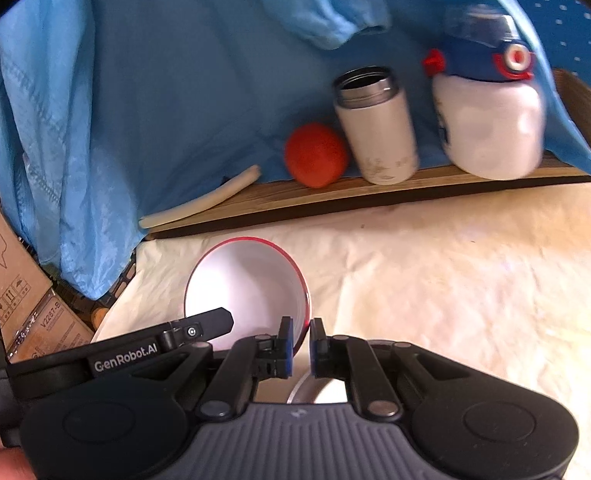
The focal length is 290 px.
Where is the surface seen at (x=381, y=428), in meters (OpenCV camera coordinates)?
(0.017, 0.037, 0.046)

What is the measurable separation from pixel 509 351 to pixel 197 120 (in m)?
0.432

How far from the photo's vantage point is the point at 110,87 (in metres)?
0.283

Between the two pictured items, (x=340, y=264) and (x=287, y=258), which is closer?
(x=287, y=258)

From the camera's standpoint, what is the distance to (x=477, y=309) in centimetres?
21.2

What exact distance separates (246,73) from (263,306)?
9.59 inches

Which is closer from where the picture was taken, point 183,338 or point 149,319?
point 183,338

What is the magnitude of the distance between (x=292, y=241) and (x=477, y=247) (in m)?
0.221

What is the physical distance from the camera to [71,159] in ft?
0.914

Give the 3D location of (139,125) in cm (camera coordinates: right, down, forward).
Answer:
(-22.2, -16.7, 34.2)

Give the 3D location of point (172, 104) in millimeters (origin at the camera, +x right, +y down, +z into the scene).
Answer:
(-164, -183, 326)

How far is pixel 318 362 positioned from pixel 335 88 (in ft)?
0.730

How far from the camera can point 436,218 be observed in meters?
0.285

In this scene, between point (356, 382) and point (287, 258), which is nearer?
point (356, 382)

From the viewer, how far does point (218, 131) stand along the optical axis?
358mm

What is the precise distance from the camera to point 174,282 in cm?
42.0

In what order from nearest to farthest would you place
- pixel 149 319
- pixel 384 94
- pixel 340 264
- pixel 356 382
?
pixel 356 382 < pixel 384 94 < pixel 340 264 < pixel 149 319

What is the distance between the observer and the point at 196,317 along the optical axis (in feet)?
0.434

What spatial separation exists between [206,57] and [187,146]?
0.479 feet

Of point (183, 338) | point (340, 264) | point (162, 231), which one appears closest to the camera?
point (183, 338)

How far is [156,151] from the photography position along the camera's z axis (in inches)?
14.94

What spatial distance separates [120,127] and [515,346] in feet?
1.713

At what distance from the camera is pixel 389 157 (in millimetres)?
248
